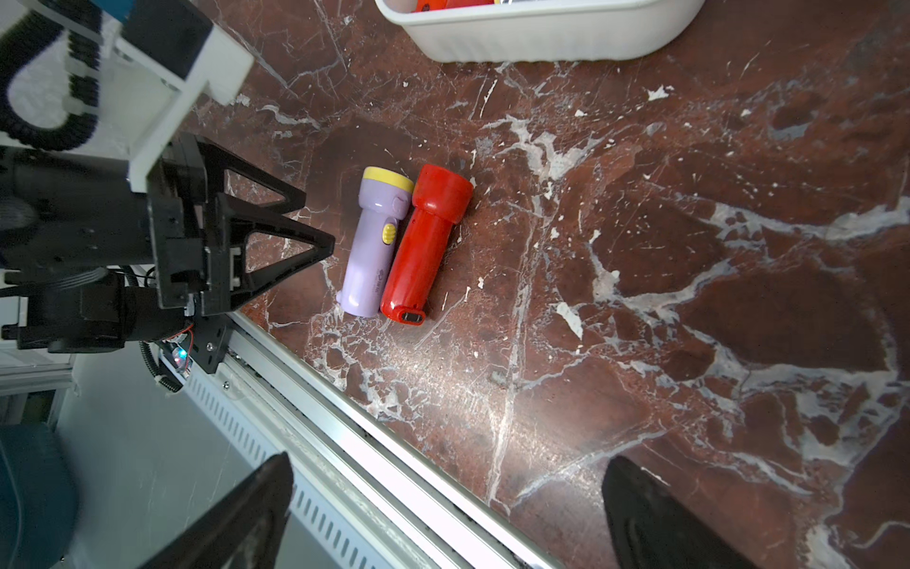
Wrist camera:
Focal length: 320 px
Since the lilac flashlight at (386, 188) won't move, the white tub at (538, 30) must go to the left in the image to meet it.
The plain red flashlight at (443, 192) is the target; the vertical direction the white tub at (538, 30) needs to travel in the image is down.
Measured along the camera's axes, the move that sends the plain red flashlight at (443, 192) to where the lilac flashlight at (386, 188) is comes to 0.047 metres to the left, 0.009 metres up and 0.022 metres forward.
